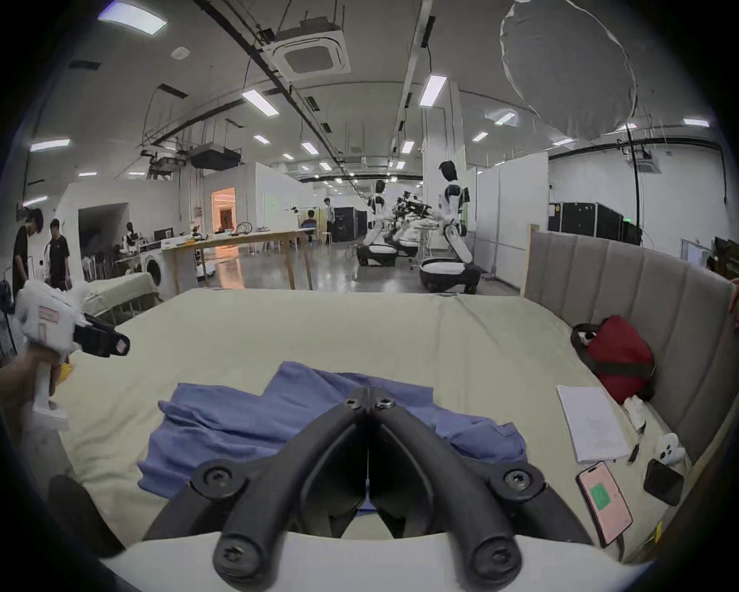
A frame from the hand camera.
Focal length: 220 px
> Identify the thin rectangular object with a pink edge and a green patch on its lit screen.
A smartphone.
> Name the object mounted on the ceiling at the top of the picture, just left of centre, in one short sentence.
It is a square ceiling air conditioning unit.
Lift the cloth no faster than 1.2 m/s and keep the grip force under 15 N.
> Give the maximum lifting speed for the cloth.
1.2 m/s
> What depth would a depth sensor at the camera report for the spot at 421,403 (m)? No need to be exact. Number only.
0.4
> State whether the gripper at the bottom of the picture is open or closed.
It is closed.
> Give an estimate of the distance between the shirt at 256,424 and the spot at 421,403. Report lengths in m. No need to be exact. Number only.
0.3
